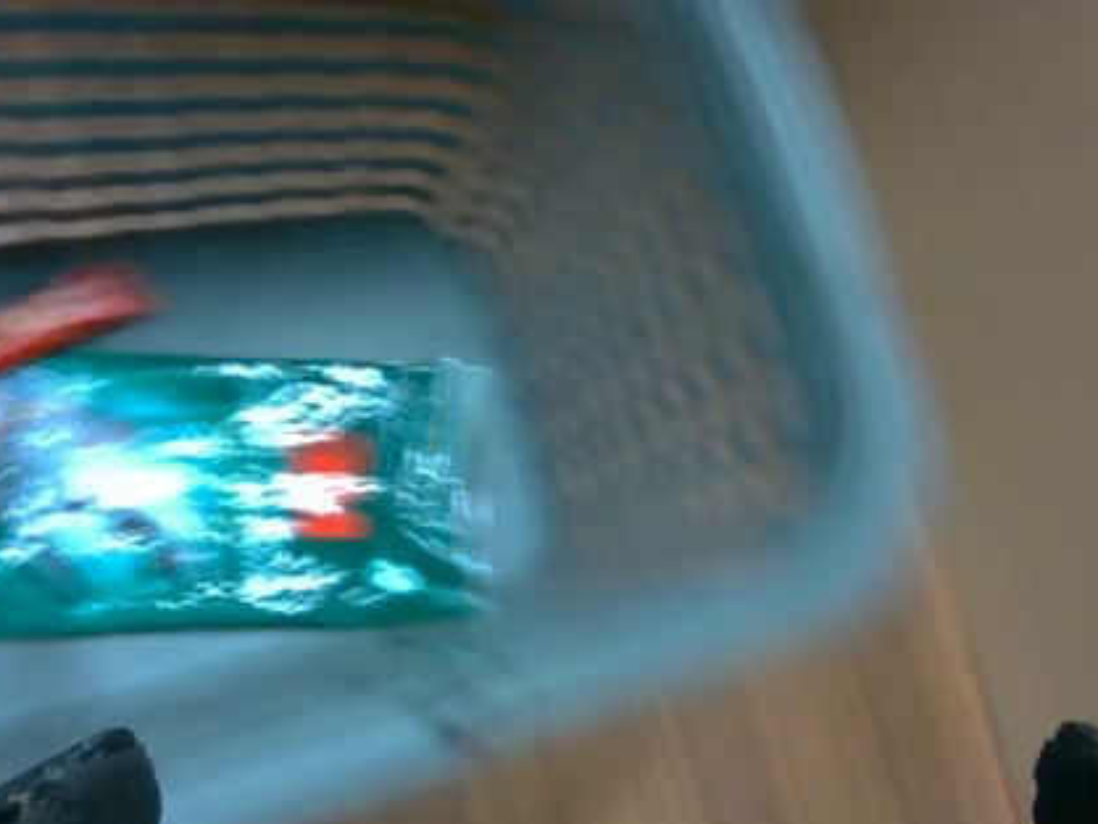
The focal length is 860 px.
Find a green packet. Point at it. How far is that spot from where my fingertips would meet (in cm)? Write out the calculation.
Where the fingertips would meet: at (592, 778), depth ≈ 9.5 cm
Green packet: at (219, 490), depth ≈ 41.9 cm
Forward = object depth - fingertip depth = 41.9 - 9.5 = 32.4 cm
Right of the fingertips ≈ -18.7 cm
Down from the fingertips ≈ -2.6 cm
Straight-line distance = sqrt(forward^2 + right^2 + down^2) = sqrt(32.4^2 + (-18.7)^2 + (-2.6)^2) = 37.5 cm
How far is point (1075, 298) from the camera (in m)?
0.51
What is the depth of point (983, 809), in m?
0.60
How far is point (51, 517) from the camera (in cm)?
39.0
